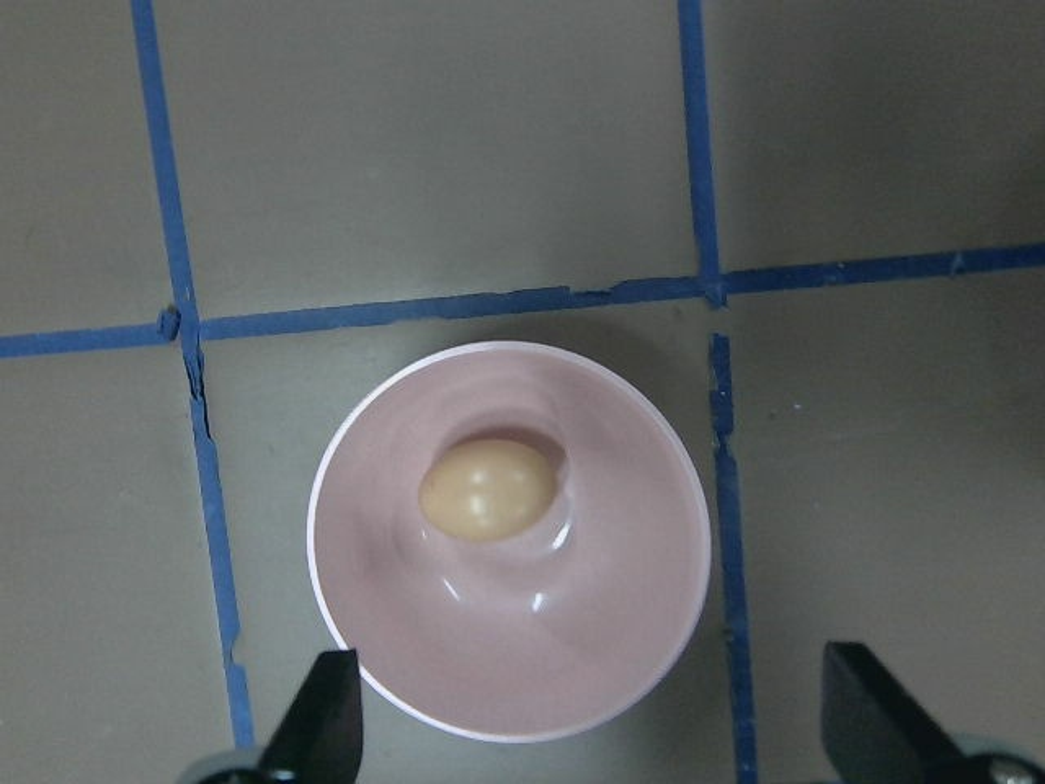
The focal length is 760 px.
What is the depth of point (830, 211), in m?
0.328
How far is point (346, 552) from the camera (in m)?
0.302
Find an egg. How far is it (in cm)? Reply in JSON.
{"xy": [485, 490], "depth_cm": 30.9}
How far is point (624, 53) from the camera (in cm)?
32.7
